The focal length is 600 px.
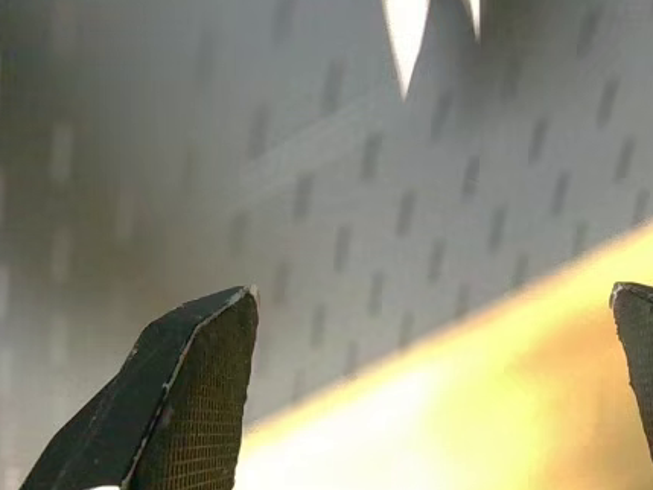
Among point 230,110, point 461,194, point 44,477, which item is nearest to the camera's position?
point 44,477

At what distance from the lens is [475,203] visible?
0.221 m

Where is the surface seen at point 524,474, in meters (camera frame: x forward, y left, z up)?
(0.182, -0.062, -0.072)

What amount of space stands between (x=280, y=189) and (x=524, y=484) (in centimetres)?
12.5

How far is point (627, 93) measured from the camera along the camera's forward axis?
0.200 m

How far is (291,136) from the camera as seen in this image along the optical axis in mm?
198

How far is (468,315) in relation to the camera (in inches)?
9.16

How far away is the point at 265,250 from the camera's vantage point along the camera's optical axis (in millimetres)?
225

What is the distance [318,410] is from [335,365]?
21mm

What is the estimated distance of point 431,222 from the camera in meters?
0.224

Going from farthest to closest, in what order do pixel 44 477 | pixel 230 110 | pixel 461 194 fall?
pixel 461 194, pixel 230 110, pixel 44 477

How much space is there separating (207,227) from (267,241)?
2.2 cm

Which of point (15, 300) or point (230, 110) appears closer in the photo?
point (230, 110)

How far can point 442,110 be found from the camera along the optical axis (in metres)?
0.197

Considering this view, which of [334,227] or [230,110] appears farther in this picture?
[334,227]

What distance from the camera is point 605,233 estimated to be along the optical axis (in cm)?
23.4

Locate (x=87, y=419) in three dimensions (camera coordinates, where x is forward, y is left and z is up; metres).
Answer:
(0.068, 0.026, -0.019)

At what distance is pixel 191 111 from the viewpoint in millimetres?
189

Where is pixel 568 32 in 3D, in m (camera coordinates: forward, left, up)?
(0.184, -0.077, 0.068)

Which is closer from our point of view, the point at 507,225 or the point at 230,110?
the point at 230,110

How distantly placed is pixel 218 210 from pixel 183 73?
5.0 centimetres

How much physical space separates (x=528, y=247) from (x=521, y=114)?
58mm
